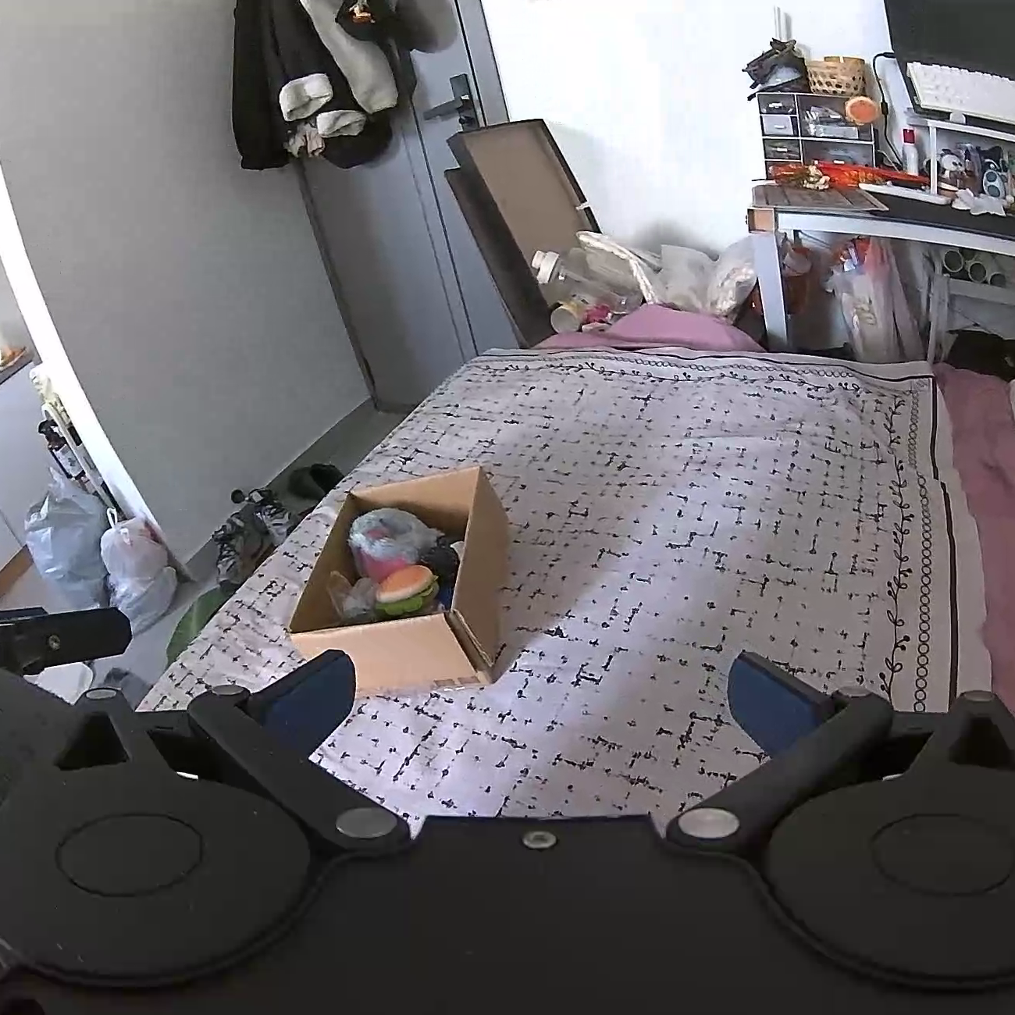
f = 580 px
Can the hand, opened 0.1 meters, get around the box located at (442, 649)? Nope
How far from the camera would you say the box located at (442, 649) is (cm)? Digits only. 44.7
